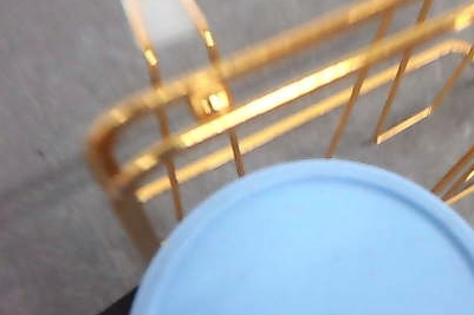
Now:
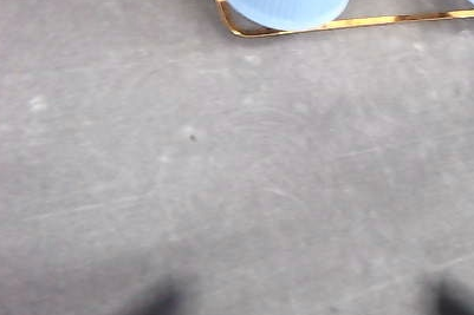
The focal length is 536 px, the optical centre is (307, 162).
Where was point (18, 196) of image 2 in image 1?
out of view
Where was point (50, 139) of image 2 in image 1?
out of view
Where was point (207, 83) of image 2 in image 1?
out of view
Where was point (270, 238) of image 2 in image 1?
out of view
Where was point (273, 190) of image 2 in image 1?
out of view
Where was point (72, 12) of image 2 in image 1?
out of view
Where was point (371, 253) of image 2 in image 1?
out of view
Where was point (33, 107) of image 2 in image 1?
out of view
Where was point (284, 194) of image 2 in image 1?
out of view
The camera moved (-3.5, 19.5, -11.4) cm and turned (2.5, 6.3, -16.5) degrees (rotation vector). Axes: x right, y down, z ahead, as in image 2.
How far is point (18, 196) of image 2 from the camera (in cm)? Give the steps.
Same point in image 1: out of view, so can't triangulate
Depth ≈ 25.7 cm
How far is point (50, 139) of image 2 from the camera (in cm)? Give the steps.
Same point in image 1: out of view, so can't triangulate
Depth ≈ 27.4 cm
